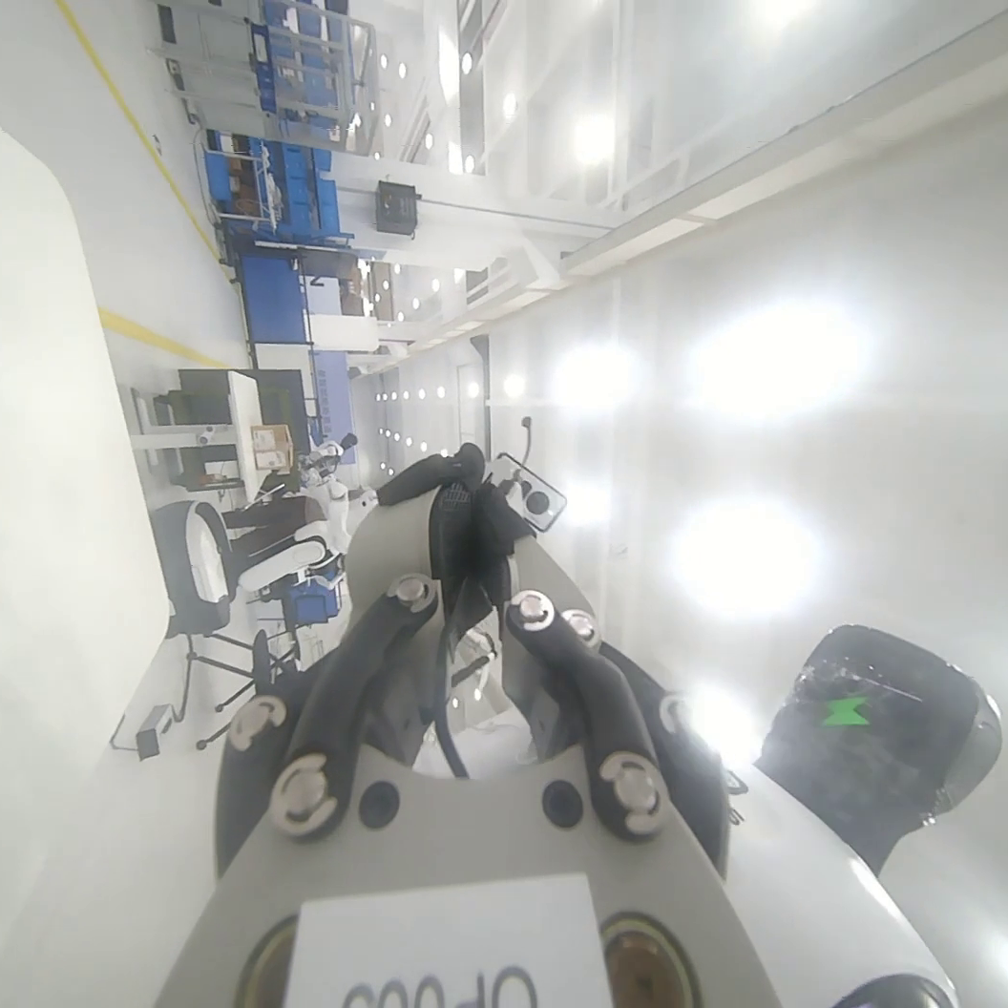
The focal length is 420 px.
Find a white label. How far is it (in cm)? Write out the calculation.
Pixel: (520, 943)
Endpoints: (296, 941), (599, 941)
Span in pixels = 599 − 296 = 303 px
Actual span ≈ 3.4 cm
Distance = focal length × actual span ÷ span in pixels = 420 × 3.4 ÷ 303 = 4.7 cm
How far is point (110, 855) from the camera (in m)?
1.641
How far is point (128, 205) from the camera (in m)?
2.589
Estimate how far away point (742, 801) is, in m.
0.369
